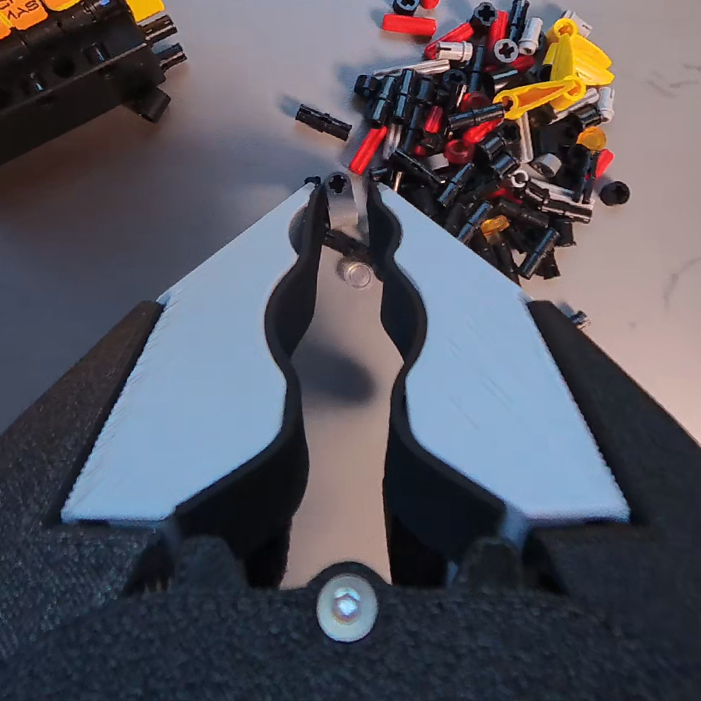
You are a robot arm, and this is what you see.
Compute the depth of the spot at (114, 195) in camera coordinates. (Unit: cm) Tell me briefly.
Answer:
Somewhere near 14.9 cm.
Estimate the camera's range to the spot at (290, 265). (Unit: cm) Tell me briefly.
Answer:
Close to 10.1 cm.
Compute the norm of the vector from the spot at (686, 584) to the spot at (510, 552). (Unit: cm) Tell me briefly.
Answer:
Looks like 1.8 cm.
What distance separates the spot at (591, 392) from the camera? (Unit: cm) Tell me briefly.
Answer:
Maybe 8.1 cm.
How far is the spot at (114, 195) from the spot at (290, 265)? (Unit: cm) Tell me briefly.
Answer:
7.7 cm or so.
Give the depth of the spot at (510, 552) relative to the camera. (Unit: cm) Answer in a sentence.
Answer:
The depth is 6.4 cm.
I need the actual distance from the spot at (560, 536) to the spot at (591, 392), not the on-screen one. (Unit: cm) Answer in a sentence.
Answer:
It comes to 2.3 cm.
